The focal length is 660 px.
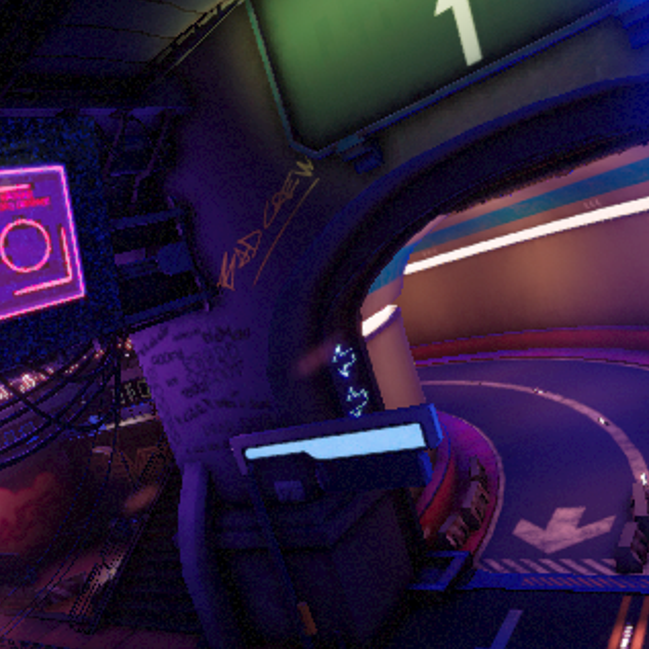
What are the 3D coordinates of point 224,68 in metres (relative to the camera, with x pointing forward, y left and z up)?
(16.28, 2.47, 5.80)

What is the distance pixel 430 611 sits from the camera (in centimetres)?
1937

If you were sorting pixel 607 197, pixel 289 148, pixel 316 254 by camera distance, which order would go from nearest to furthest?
pixel 289 148 → pixel 316 254 → pixel 607 197

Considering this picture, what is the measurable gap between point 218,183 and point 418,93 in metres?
5.58

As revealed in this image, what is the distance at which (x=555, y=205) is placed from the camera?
4531 cm

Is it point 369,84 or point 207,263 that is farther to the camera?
point 207,263

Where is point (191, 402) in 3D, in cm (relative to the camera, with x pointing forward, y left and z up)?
(1925, 404, -236)

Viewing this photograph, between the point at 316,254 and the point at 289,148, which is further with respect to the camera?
the point at 316,254

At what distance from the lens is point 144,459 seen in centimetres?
3376

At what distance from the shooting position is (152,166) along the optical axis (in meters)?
16.6

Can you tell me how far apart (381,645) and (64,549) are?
24364mm

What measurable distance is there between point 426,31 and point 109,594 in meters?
22.2

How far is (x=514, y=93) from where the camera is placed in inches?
534

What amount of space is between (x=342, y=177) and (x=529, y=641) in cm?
1243

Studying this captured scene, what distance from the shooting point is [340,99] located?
14.4 metres

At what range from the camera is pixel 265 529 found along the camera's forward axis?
16195 millimetres

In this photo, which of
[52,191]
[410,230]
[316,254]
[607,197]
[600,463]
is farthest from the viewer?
[607,197]

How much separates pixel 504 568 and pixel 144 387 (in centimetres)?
2568

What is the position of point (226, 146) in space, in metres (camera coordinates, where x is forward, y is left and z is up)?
(16.71, 2.51, 4.21)

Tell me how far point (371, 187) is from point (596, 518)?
47.0 feet

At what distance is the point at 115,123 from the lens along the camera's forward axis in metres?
15.7

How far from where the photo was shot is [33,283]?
40.6ft

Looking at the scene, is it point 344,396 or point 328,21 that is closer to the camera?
point 328,21
